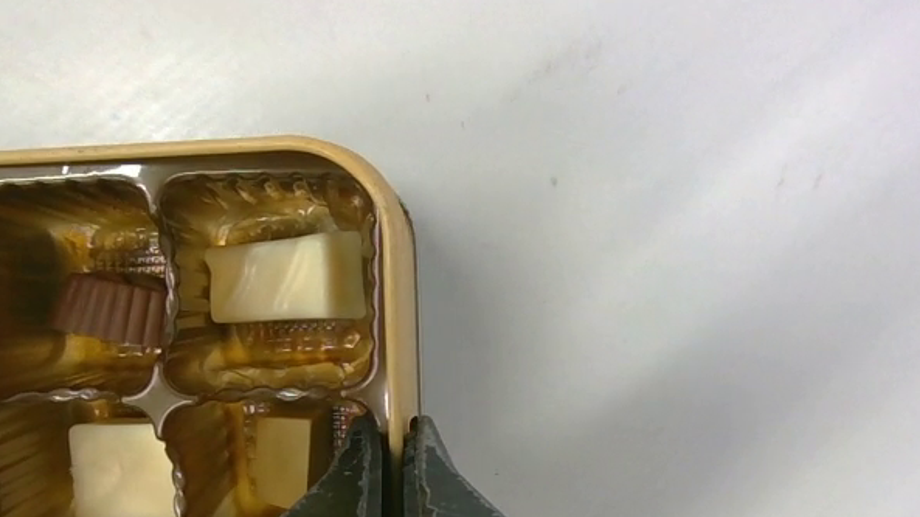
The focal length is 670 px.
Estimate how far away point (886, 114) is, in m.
0.20
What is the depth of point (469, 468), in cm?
20.7
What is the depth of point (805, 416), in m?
0.21
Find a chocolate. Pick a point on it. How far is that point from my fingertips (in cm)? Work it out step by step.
Where the fingertips would meet: pixel (395, 429), depth ≈ 15.0 cm
Chocolate: pixel (112, 305), depth ≈ 15.7 cm
Ahead = object depth - fingertip depth = 15.7 - 15.0 = 0.7 cm
Right of the fingertips ≈ -6.6 cm
Down from the fingertips ≈ -2.8 cm
Straight-line distance = √(ahead² + right² + down²) = √(0.7² + (-6.6)² + (-2.8)²) = 7.2 cm
